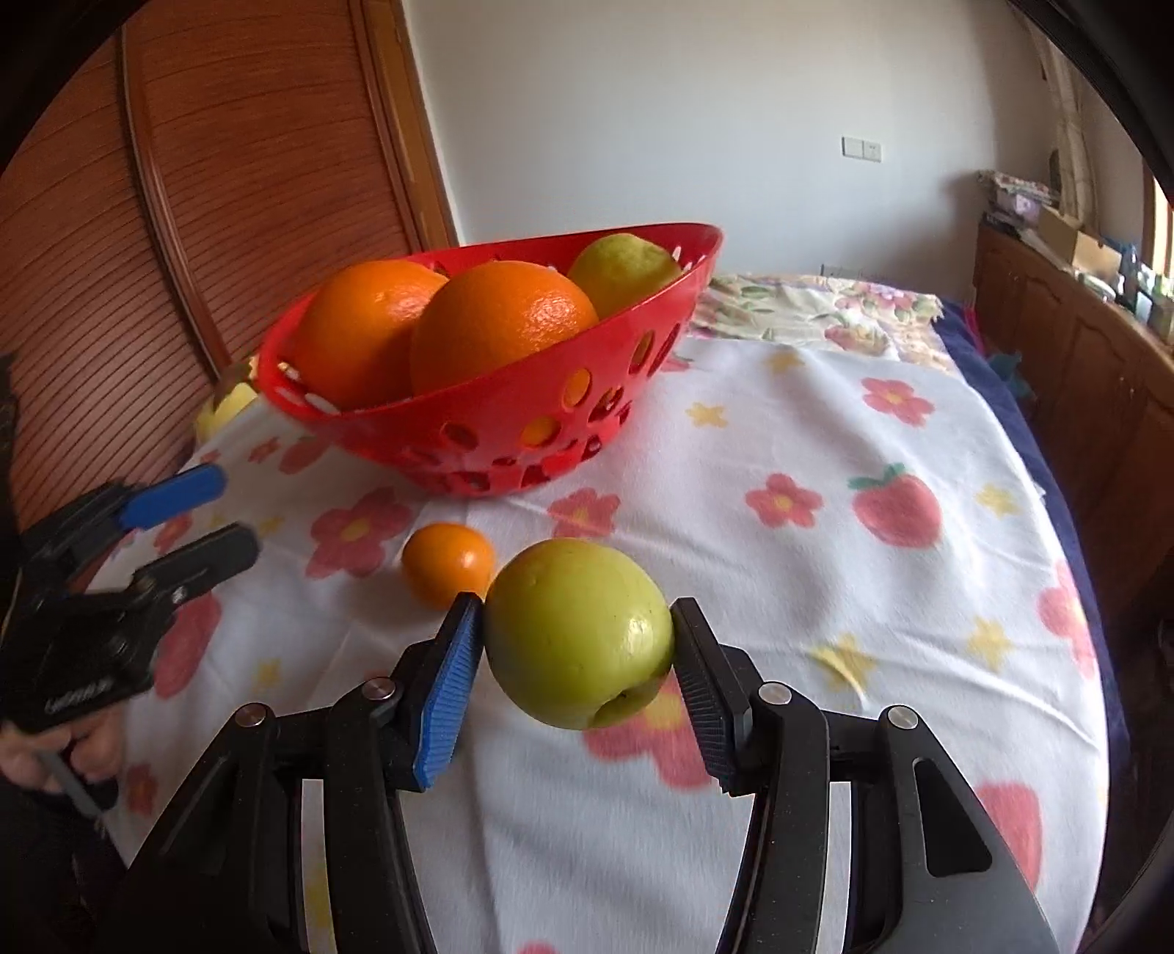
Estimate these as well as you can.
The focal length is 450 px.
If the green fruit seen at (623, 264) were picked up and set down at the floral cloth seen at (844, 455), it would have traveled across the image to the right.
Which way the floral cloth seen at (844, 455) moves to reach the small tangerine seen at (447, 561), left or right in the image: left.
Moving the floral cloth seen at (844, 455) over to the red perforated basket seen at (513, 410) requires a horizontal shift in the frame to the left.
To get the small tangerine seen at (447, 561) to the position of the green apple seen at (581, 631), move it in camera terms 49 millimeters right, 3 millimeters down and 67 millimeters back.
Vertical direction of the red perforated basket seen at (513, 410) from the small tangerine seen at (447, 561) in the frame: up
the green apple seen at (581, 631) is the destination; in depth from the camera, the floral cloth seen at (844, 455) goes closer
